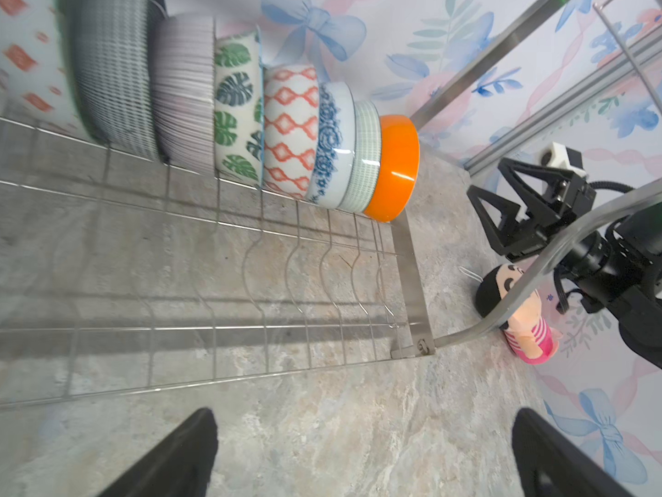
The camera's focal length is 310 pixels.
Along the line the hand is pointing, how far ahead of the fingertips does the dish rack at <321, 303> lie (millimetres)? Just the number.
222

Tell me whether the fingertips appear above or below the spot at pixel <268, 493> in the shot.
above

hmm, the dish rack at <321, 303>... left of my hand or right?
left

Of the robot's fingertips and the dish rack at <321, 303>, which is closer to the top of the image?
the dish rack at <321, 303>

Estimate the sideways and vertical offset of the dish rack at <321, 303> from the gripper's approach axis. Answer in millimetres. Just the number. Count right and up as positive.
-49, -121

